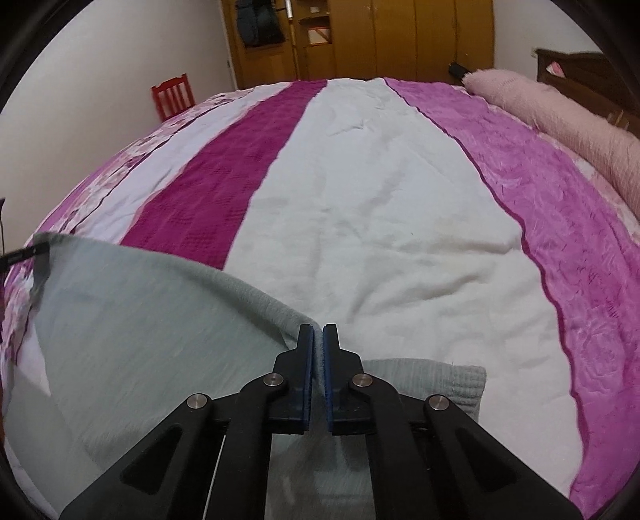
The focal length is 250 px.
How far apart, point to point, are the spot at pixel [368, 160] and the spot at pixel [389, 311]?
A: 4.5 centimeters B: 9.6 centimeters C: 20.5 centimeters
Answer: C
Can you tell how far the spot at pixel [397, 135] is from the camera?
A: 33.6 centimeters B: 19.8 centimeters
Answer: A
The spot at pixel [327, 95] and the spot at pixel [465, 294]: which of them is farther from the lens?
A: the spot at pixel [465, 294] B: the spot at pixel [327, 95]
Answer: B
